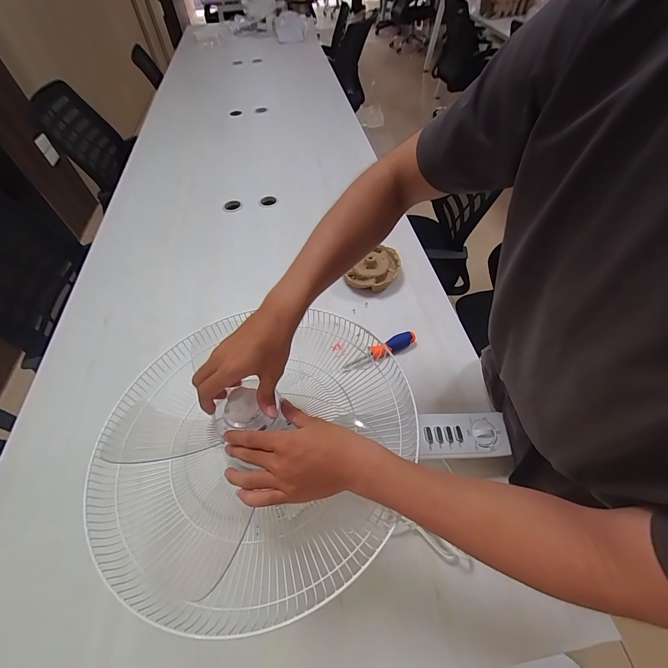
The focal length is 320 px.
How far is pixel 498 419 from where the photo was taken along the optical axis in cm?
56.3

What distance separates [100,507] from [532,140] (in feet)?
1.97

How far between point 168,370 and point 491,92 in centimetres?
57.0

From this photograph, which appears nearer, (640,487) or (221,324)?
(640,487)

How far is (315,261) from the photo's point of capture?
38.9 centimetres

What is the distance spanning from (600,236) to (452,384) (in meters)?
0.50

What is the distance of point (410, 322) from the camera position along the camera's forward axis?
79.6cm

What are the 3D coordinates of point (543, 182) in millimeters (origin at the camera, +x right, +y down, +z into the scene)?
(172, -125, 265)

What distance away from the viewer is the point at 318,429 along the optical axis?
36.8cm

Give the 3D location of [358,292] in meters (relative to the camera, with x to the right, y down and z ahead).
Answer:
(0.062, -0.106, 0.829)

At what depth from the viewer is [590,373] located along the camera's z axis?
0.879ft

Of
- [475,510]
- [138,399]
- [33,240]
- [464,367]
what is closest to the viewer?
[475,510]

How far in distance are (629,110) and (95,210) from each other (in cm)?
257.7

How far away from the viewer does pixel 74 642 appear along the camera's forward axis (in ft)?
1.61

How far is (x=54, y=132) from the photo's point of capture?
1220mm

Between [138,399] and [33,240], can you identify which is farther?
[33,240]

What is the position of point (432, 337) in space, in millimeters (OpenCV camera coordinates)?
(233, 8, 764)

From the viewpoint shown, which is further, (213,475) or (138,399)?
(138,399)

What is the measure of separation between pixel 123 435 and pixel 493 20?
2770 millimetres

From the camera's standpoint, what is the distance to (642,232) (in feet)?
0.68

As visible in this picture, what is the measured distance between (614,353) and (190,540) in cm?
48.1

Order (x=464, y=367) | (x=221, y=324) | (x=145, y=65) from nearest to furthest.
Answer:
(x=221, y=324)
(x=464, y=367)
(x=145, y=65)

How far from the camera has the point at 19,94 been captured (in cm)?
153.3
